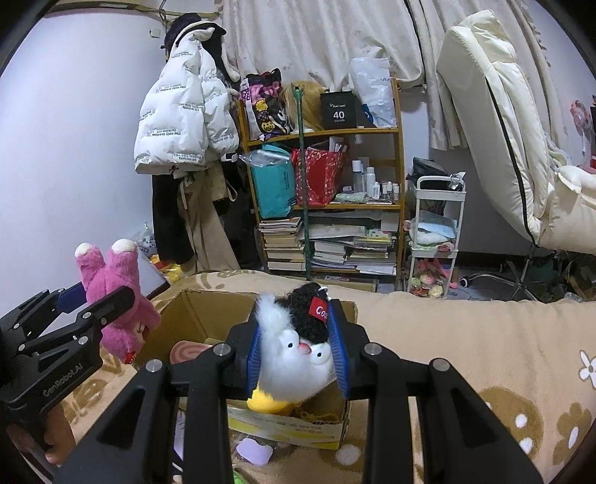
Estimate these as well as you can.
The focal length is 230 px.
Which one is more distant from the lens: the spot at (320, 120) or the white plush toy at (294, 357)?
The spot at (320, 120).

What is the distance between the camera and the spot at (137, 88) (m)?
Approx. 0.855 m.

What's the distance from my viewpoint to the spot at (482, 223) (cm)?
Approx. 98.1 cm.

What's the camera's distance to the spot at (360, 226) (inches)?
Approx. 41.5 in.

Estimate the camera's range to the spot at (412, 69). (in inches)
Approx. 28.0 in.

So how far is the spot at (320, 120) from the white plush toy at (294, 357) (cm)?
Approx. 100.0 cm.

